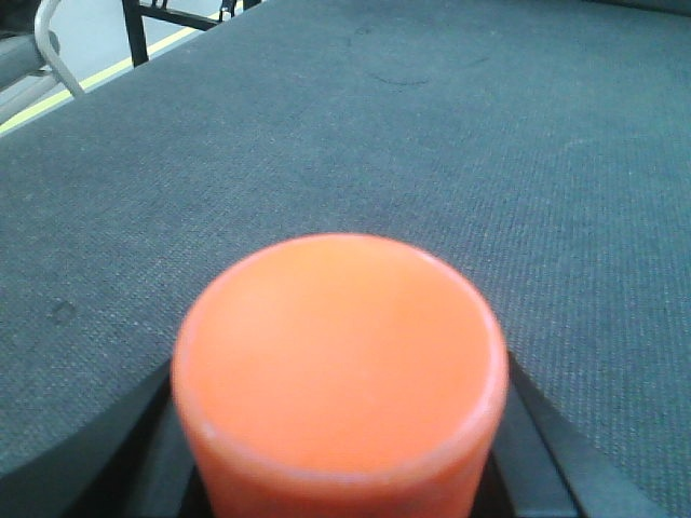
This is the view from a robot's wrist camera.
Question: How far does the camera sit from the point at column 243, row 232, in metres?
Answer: 0.24 metres

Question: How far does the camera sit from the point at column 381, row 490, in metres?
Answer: 0.06 metres

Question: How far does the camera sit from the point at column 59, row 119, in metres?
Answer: 0.31 metres

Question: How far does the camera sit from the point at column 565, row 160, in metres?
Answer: 0.27 metres

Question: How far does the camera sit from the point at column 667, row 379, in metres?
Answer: 0.17 metres

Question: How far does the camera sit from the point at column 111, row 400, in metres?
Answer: 0.17 metres

